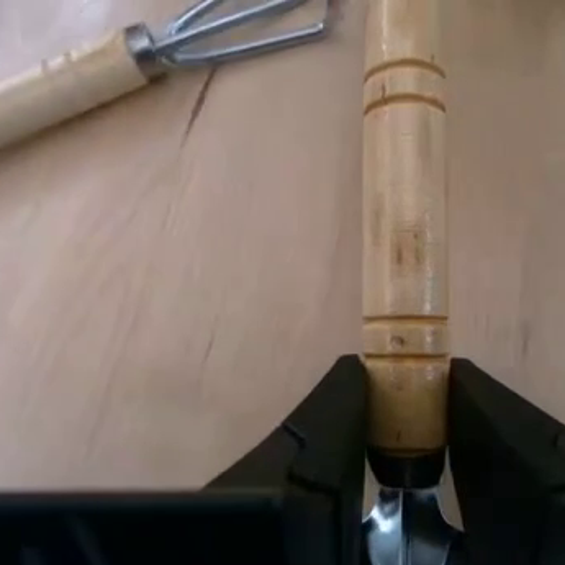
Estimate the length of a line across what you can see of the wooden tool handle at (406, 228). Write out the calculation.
Real size: about 1.6 cm
Edges: (364, 228), (444, 228)
Apparent size = 444 - 364 = 80 px
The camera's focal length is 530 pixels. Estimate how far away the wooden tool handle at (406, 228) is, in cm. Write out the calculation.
Distance = focal length * real size / apparent size = 530 * 1.6 / 80 = 10.6 cm
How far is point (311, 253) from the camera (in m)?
0.14
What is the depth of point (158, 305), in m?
0.14
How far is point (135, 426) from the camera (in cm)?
13.0
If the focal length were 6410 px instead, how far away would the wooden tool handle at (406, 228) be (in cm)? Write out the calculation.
Distance = focal length * real size / apparent size = 6410 * 1.6 / 80 = 128.2 cm
